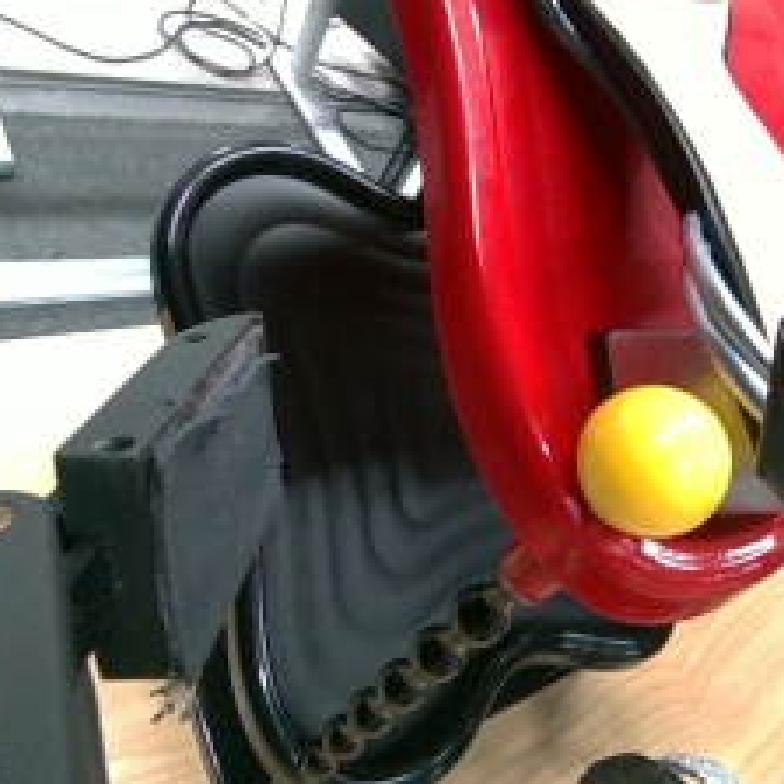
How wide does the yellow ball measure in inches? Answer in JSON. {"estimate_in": 1.2}
